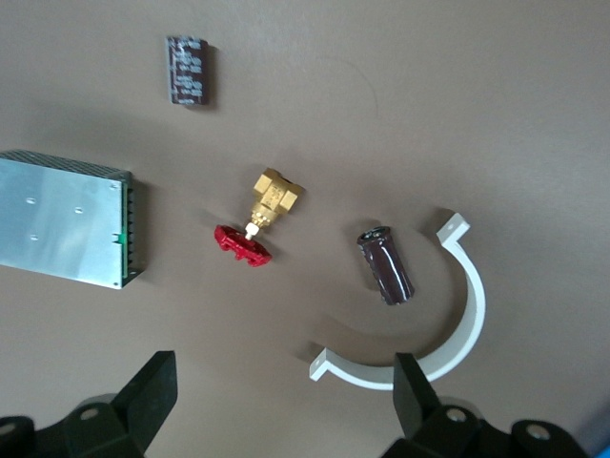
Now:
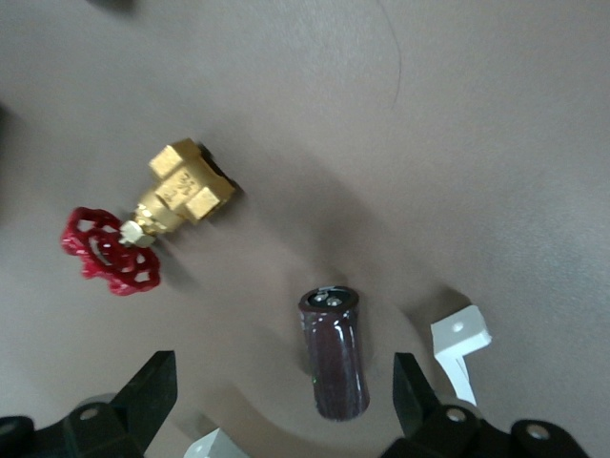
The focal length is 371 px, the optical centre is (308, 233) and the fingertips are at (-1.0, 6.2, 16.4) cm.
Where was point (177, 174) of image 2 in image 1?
[270, 188]
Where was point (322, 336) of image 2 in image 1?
[375, 253]
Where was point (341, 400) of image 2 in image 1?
[397, 290]
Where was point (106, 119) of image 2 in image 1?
[212, 172]
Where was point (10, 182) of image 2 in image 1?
[158, 227]
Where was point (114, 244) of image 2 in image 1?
[243, 240]
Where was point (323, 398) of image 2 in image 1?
[387, 292]
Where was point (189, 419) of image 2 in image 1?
[304, 348]
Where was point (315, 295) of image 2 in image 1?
[364, 235]
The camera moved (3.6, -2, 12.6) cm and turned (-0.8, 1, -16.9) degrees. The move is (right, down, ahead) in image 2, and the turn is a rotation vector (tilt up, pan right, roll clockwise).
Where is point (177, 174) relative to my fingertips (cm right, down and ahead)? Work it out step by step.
In image 1: (270, 188)
Lens distortion: small
With the camera's turn undone = (270, 188) rotated by (0.8, -1, 16.9) degrees = (279, 173)
Parallax in x = 279 - 177 = 102 px
Pixels from centre = 279 - 308 = -29 px
Depth = (focal length * move right - pixels from centre * move ahead) / parallax = (371 * 3.6 - (-29) * 12.6) / 102 = (1335.6 - (-365.4)) / 102 = 1701 / 102 = 16.7 cm
Right of the camera = (x - centre x) * depth / focal length = (177 - 308) * 16.7 / 371 = -5.9 cm
Down from the camera = (y - centre y) * depth / focal length = (174 - 233) * 16.7 / 371 = -2.7 cm
From the fingertips = (right, down, depth) - fingertips = (-5.9, -2.7, 16.7) - (-1.0, 6.2, 16.4) = (-4.9, -8.9, 0.3) cm
Would the fingertips close on that exact spot? no
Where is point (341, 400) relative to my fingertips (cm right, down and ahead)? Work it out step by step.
In image 1: (397, 290)
Lens distortion: small
With the camera's turn undone = (397, 290) rotated by (0.8, -1, 16.9) degrees = (371, 307)
Parallax in y = 307 - 400 = -93 px
Pixels from centre = 307 - 233 = 74 px
Depth = (focal length * move down - pixels from centre * move ahead) / parallax = (371 * (-2) - 74 * 12.6) / (-93) = (-742 - 932.4) / (-93) = -1674.4 / (-93) = 18.0 cm
Right of the camera = (x - centre x) * depth / focal length = (341 - 308) * 18.0 / 371 = 1.6 cm
Down from the camera = (y - centre y) * depth / focal length = (400 - 233) * 18.0 / 371 = 8.1 cm
From the fingertips = (right, down, depth) - fingertips = (1.6, 8.1, 18.0) - (-1.0, 6.2, 16.4) = (2.6, 1.9, 1.6) cm
Would the fingertips close on that exact spot? no
